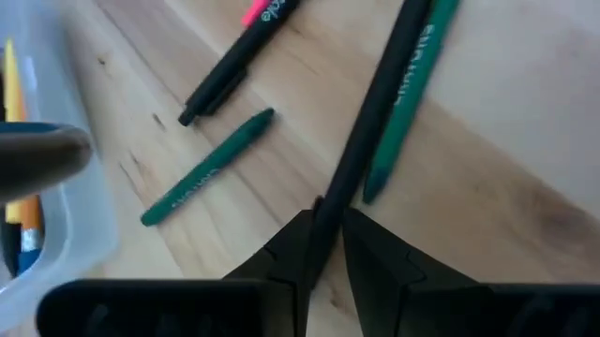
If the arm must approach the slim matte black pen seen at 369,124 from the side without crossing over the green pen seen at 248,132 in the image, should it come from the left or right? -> right
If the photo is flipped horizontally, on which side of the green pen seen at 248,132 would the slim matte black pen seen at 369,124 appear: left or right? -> left
